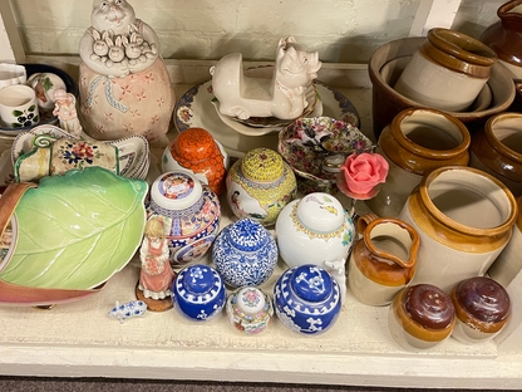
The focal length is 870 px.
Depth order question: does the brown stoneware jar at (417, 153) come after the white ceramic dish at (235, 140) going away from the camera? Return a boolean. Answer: false
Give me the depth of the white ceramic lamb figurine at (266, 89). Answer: The camera is 138.2 cm from the white ceramic lamb figurine at (266, 89).
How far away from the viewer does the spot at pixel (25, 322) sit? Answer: Estimated at 126.9 cm.
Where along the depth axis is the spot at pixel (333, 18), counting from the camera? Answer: Depth: 153.2 cm.
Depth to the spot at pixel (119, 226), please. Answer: The spot at pixel (119, 226) sits about 123.7 cm away.
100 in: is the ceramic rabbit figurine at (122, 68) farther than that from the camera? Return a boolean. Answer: false
